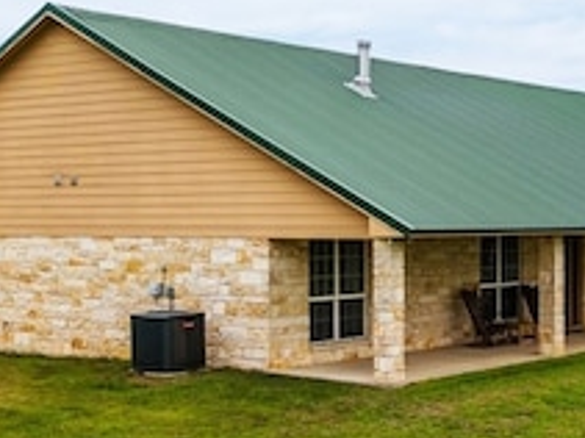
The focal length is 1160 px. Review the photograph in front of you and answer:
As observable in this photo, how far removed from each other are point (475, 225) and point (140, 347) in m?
5.31

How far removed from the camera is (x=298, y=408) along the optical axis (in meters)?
15.0

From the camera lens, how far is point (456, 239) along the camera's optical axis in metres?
20.5

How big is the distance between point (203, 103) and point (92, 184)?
3100 mm

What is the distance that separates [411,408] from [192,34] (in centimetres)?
936

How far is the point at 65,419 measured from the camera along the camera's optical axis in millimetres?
14896

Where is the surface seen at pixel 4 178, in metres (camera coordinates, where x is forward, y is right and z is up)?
(21.12, -4.96, 0.68)

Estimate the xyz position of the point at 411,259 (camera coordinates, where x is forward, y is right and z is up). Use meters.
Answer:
(19.53, 2.02, -0.68)

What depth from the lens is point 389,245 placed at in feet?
53.2

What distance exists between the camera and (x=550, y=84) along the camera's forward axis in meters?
31.0

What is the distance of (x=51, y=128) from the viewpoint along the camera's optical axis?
2029 centimetres

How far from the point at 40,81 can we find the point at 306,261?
18.7ft

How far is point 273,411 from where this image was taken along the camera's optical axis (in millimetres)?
14867

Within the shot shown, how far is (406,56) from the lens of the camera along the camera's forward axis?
29.2m

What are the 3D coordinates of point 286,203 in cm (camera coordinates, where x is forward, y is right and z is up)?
(1707, -6, 22)

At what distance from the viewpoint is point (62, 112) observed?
792 inches

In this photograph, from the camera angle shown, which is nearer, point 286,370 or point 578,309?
point 286,370

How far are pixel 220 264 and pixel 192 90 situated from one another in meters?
2.67

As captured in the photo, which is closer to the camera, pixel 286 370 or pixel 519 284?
pixel 286 370

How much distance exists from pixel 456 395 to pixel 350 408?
5.35 ft
